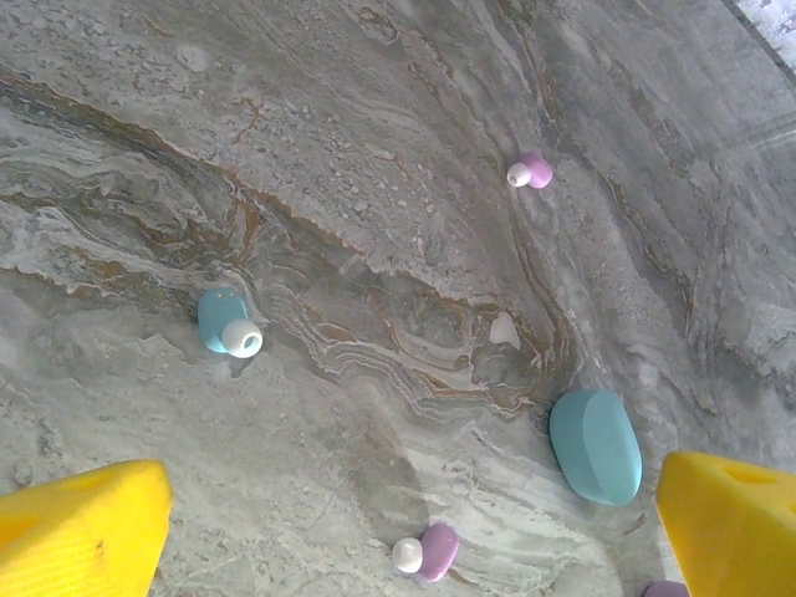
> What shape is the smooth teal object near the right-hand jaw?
It is a rounded, elongated oval, a bit like a pebble.
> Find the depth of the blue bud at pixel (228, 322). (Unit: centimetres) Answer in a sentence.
The blue bud at pixel (228, 322) is at a depth of 15.5 centimetres.
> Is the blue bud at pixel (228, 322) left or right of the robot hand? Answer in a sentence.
To grasp the blue bud at pixel (228, 322), the jaws have to slide left.
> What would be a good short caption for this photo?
Colourful earbuds lie scattered on a swirly grey stone surface beneath a robot gripper.
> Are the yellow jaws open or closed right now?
They are open, spread well apart with nothing held between them.
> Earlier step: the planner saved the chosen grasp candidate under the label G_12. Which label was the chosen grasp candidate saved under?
G_12
